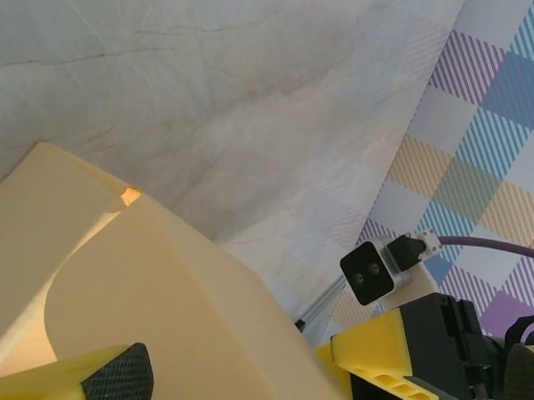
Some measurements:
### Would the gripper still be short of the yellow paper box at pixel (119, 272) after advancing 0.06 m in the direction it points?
nope

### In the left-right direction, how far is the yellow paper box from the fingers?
0.061 m left, approximately.

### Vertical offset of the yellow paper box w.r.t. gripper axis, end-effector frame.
The yellow paper box is 0.003 m up.

